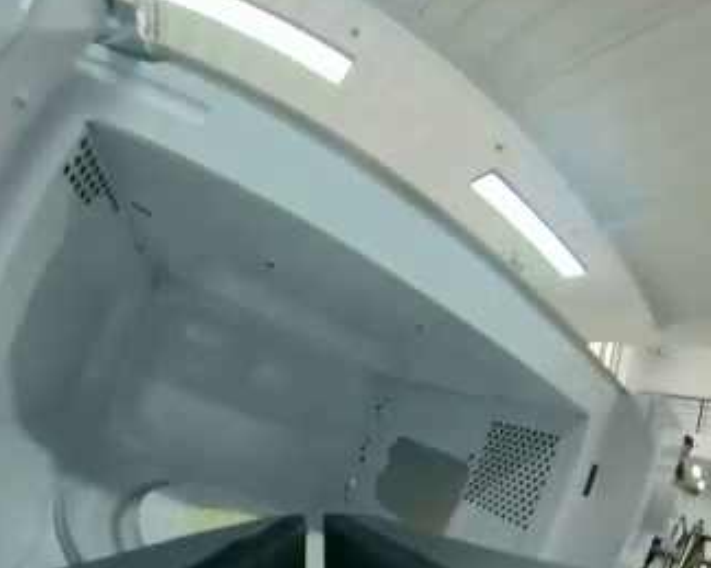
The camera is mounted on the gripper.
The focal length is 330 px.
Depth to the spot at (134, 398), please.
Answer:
245mm
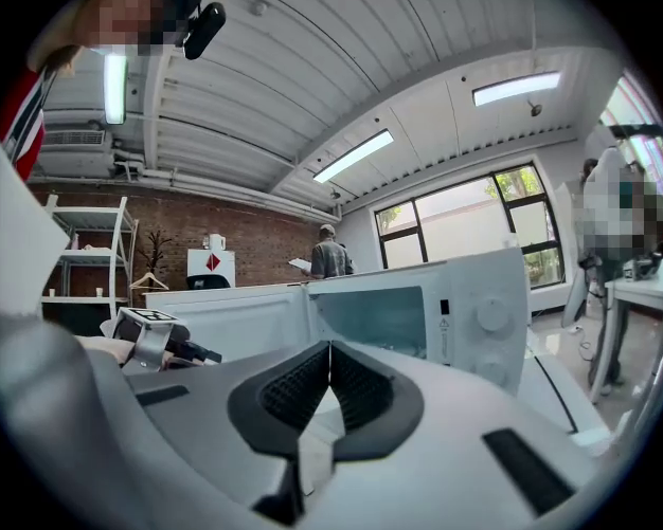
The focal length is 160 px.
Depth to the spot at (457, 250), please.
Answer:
2193mm
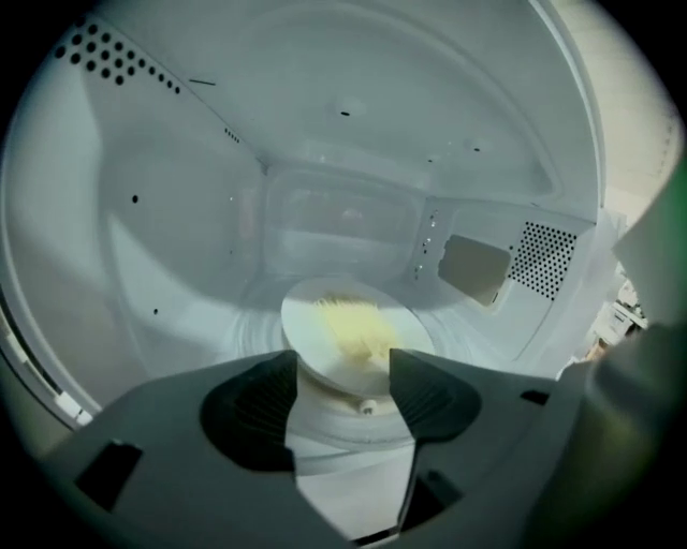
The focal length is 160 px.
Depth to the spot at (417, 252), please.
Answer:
291mm
